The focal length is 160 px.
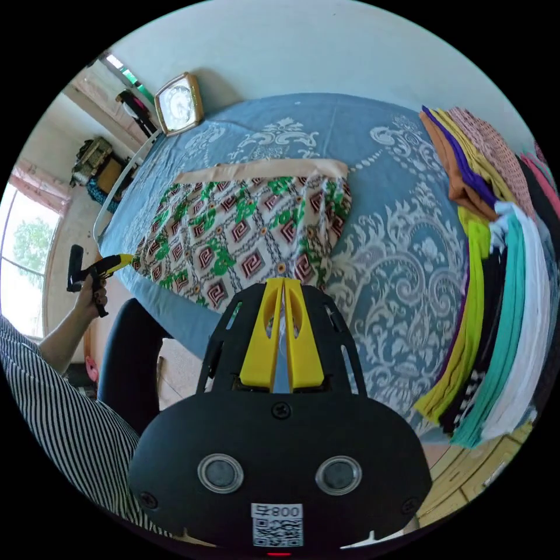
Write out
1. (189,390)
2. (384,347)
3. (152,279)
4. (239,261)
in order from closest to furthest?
(384,347), (239,261), (152,279), (189,390)

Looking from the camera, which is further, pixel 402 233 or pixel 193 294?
pixel 193 294

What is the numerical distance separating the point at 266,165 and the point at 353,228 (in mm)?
297

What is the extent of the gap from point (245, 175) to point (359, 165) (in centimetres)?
30.9

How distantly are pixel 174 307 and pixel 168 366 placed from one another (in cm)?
123.3

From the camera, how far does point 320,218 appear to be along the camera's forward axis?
0.306m

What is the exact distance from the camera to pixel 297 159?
0.373 metres

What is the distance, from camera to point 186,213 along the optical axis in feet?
1.438

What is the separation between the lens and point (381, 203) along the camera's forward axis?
11.51 inches

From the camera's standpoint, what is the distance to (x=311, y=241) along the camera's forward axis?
0.295 metres

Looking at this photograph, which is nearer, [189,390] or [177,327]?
[177,327]

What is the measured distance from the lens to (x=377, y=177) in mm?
307

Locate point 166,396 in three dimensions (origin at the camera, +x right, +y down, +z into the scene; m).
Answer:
(-1.100, 1.058, 1.095)

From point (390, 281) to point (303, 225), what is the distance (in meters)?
0.197

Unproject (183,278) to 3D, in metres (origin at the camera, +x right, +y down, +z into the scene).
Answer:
(-0.257, -0.016, 0.379)

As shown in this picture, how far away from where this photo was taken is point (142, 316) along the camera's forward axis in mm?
441

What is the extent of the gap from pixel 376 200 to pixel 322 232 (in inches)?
6.11

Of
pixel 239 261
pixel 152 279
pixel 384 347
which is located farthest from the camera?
pixel 152 279

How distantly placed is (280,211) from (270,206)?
34mm

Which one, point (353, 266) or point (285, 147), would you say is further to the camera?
point (285, 147)

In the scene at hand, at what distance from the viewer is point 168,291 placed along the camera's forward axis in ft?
1.277

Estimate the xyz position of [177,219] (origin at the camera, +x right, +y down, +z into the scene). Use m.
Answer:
(-0.342, -0.213, 0.445)

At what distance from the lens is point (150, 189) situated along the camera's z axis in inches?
23.60
